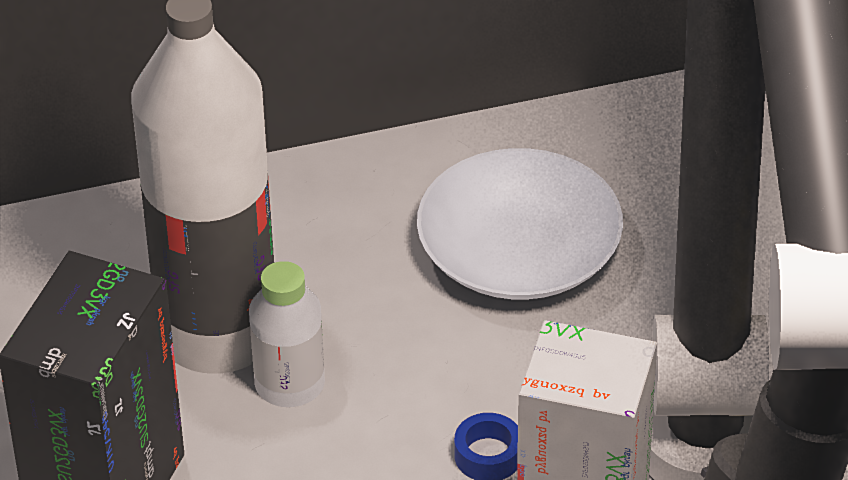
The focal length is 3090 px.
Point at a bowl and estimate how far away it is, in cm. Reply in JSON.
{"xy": [519, 223], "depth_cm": 230.5}
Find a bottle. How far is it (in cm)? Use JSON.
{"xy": [286, 337], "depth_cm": 213.5}
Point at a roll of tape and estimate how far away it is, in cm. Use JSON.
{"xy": [486, 430], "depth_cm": 215.8}
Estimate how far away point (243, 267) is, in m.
2.143
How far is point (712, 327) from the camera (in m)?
2.037
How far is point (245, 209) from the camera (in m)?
2.107
